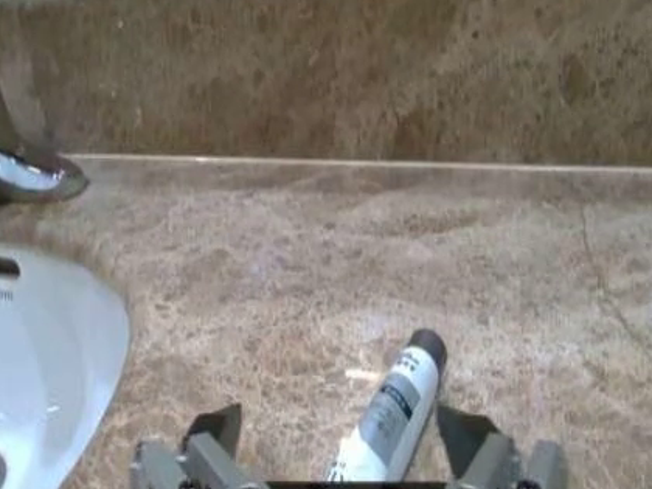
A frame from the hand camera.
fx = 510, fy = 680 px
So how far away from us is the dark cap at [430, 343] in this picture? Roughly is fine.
0.25 m.

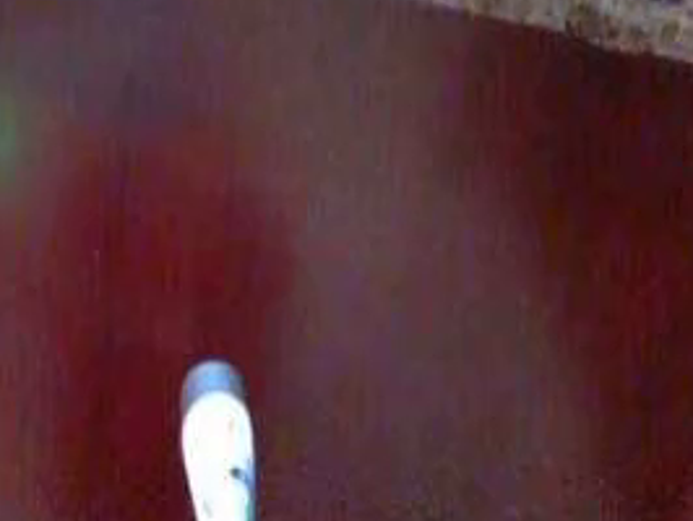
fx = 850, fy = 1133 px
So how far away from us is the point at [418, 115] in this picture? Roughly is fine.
0.46 m.

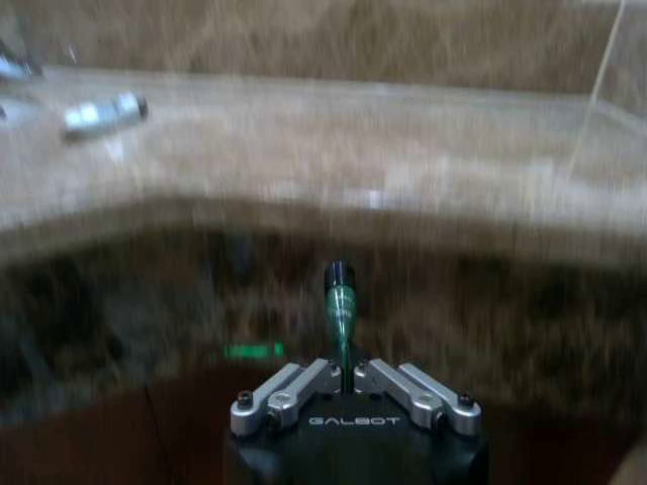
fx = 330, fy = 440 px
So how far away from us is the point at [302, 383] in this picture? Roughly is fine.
0.15 m.

